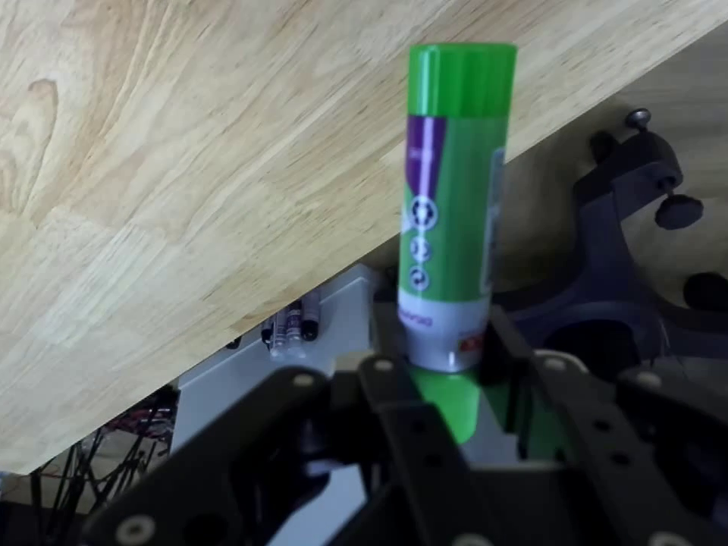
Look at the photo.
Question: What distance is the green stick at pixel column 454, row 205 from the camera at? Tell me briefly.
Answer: From the lens, the green stick at pixel column 454, row 205 is about 13.9 centimetres away.

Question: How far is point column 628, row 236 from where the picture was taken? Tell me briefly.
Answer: Point column 628, row 236 lies at roughly 157.5 centimetres from the camera.

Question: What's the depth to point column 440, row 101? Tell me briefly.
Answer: The depth of point column 440, row 101 is 13.1 centimetres.

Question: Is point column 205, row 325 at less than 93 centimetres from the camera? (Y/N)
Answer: Y

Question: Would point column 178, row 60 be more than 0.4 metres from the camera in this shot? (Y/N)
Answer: N

